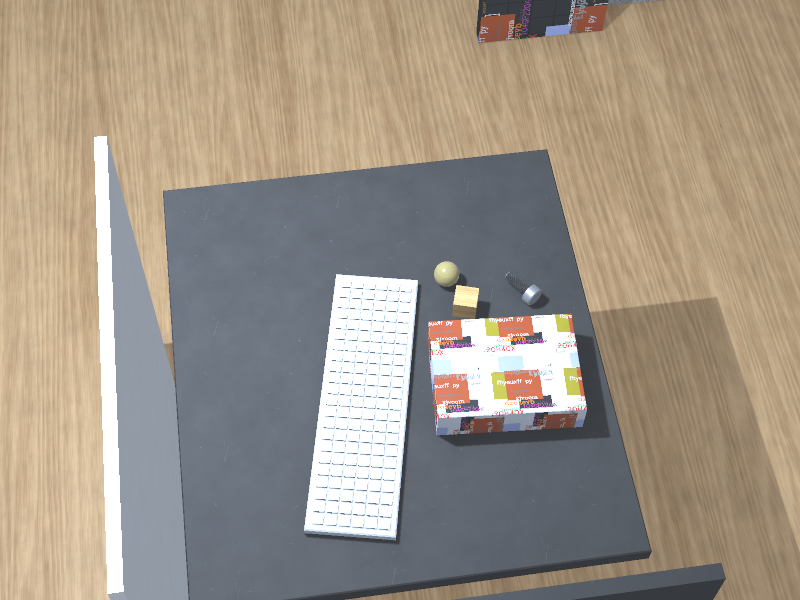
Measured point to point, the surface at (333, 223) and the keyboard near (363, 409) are 1 foot apart.
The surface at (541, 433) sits 6 feet from the camera.
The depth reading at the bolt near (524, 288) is 7 feet.
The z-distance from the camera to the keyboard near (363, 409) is 7 feet.
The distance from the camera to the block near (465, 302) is 7 feet.
